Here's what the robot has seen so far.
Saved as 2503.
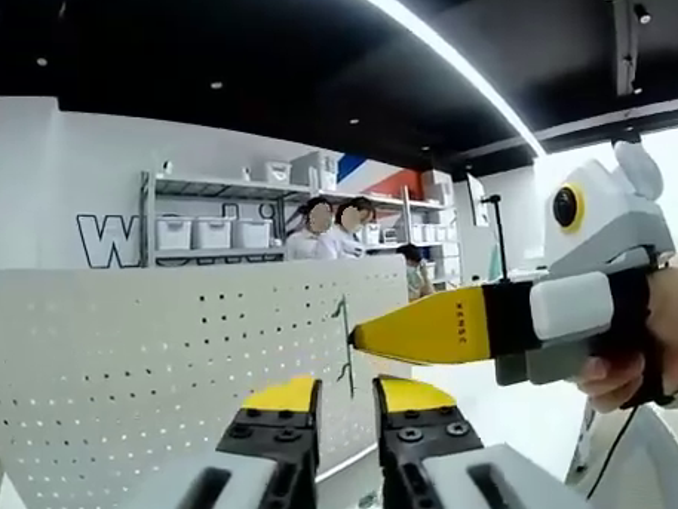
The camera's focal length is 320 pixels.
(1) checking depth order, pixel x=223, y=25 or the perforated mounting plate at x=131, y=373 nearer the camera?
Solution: The perforated mounting plate at x=131, y=373
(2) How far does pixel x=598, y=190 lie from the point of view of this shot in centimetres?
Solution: Roughly 11.2 cm
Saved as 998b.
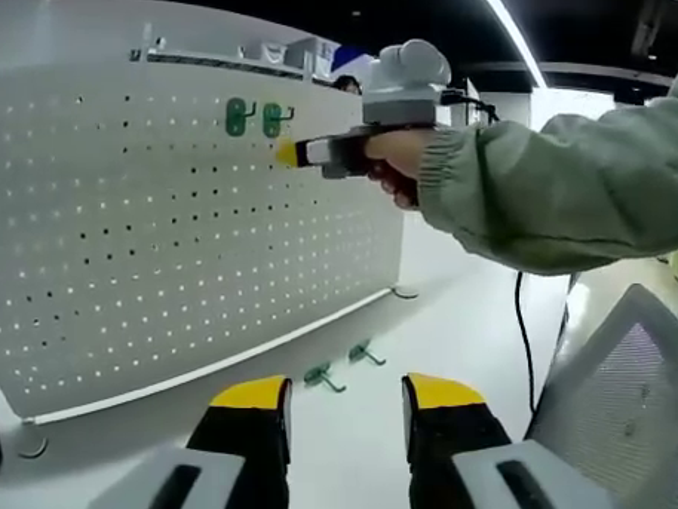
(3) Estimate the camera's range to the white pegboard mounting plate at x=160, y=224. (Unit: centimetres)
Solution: Roughly 28.8 cm
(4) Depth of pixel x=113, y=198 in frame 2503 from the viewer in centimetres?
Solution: Roughly 216.2 cm
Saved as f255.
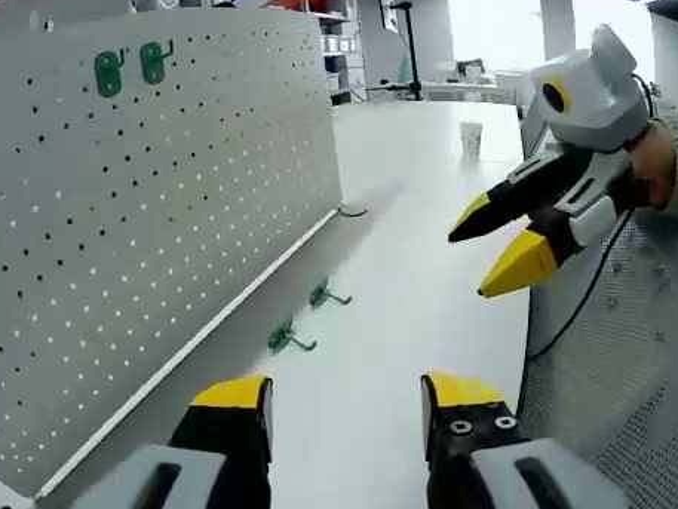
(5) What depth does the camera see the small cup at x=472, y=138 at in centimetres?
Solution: Roughly 78.2 cm
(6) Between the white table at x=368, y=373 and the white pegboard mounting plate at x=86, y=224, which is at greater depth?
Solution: The white table
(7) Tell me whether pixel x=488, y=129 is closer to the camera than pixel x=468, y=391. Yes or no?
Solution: No
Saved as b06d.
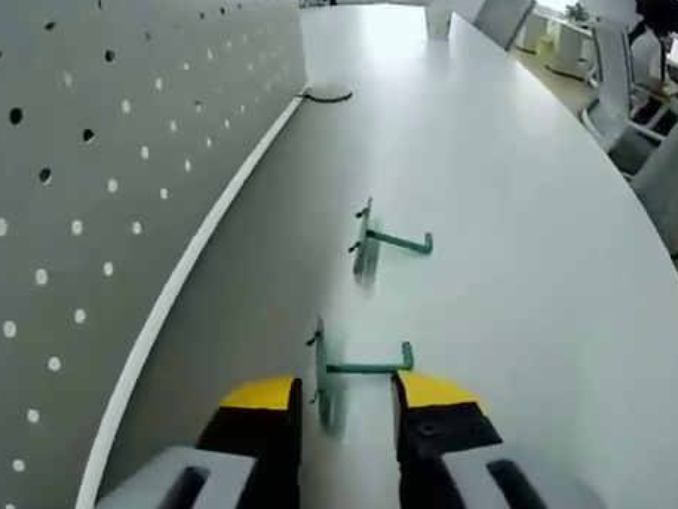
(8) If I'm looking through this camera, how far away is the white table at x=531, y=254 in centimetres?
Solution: Roughly 16.2 cm
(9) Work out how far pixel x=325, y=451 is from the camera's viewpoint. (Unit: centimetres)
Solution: Roughly 10.7 cm
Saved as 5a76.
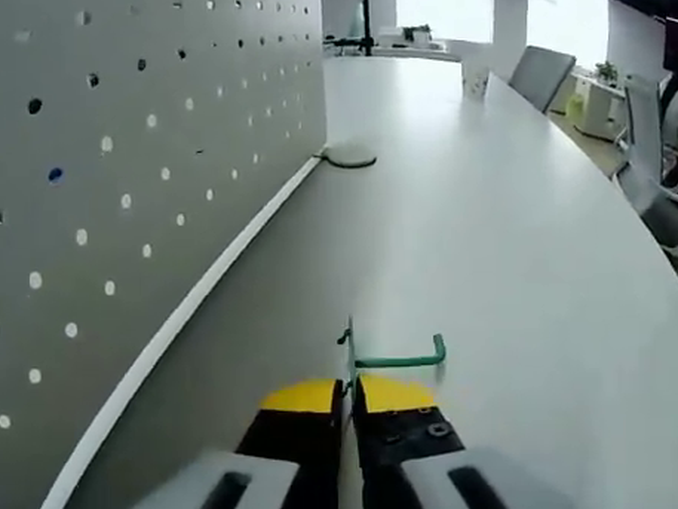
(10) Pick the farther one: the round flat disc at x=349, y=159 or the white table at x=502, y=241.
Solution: The round flat disc
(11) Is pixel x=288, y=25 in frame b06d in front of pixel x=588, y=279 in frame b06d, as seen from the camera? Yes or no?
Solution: No
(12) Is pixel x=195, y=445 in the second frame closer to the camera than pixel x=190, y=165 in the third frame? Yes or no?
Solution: Yes
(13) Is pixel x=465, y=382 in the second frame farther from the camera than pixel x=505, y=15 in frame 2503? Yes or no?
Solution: No
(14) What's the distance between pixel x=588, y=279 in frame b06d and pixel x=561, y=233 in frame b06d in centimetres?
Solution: Roughly 3.9 cm
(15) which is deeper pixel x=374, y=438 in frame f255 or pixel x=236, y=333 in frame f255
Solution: Pixel x=236, y=333 in frame f255
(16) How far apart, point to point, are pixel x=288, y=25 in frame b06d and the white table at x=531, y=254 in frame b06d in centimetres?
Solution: Roughly 30.0 cm
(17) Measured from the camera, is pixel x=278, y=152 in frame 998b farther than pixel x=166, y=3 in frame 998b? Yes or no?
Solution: No
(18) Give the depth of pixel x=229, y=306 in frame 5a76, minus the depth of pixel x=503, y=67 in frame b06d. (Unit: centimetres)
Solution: -25.9 cm
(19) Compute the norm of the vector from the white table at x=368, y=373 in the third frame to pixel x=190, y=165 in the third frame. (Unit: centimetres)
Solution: Roughly 28.3 cm
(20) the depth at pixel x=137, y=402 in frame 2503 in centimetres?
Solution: Roughly 26.7 cm
